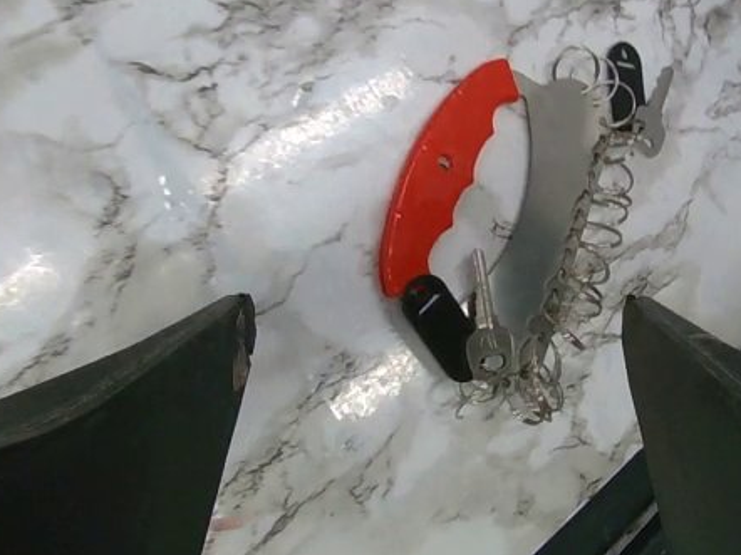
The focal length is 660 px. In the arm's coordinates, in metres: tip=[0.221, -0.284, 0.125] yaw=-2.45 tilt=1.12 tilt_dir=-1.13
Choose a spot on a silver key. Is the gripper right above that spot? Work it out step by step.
Silver key: at (647, 116)
Where the gripper would land: (314, 328)
Error right in the image: about 0.164 m
Error up in the image: about 0.109 m
Image right, in the arm's axes = (cos(yaw), sin(yaw)) = (cos(-2.45), sin(-2.45)) = (-0.770, -0.638)
Image up, in the arm's axes = (-sin(yaw), cos(yaw)) = (0.638, -0.770)
Move = error right * image right + error up * image up = 0.164 * (-0.770, -0.638) + 0.109 * (0.638, -0.770) = (-0.057, -0.189) m
Goal = tip + move = (0.221, -0.284) + (-0.057, -0.189) = (0.164, -0.473) m
Length of the move = sqrt((-0.057)^2 + (-0.189)^2) = 0.197 m
Lined up (within 0.02 m)? 0.197 >= 0.02, so no
